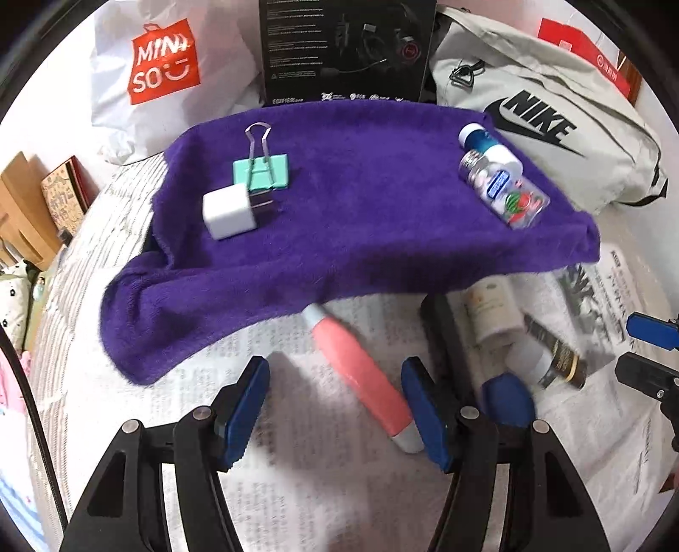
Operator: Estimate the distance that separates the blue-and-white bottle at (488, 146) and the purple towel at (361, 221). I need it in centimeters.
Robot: About 16.1 centimeters, straight-line.
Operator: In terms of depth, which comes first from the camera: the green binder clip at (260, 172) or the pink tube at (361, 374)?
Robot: The nearer one is the pink tube.
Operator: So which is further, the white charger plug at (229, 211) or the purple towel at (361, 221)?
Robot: The purple towel, it's more distant.
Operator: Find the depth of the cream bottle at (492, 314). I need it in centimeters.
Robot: About 11.2 centimeters.
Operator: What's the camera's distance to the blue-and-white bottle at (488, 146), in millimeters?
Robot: Approximately 188 millimeters.
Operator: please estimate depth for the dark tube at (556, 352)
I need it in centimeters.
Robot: Roughly 11.4 centimeters.
